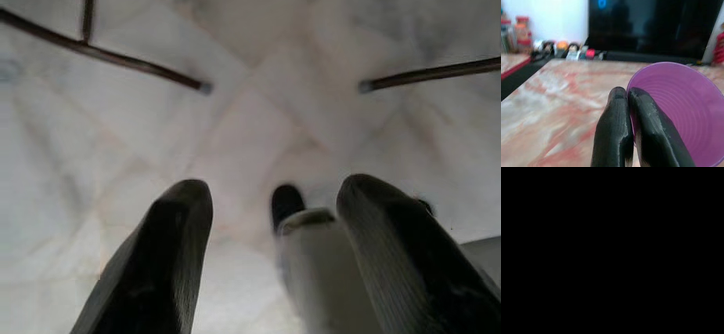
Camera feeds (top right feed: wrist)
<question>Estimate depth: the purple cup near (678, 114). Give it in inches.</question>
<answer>5.3 inches.</answer>
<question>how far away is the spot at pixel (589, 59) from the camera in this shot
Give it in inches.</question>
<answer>42.7 inches.</answer>
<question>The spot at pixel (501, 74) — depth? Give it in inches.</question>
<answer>18.6 inches.</answer>
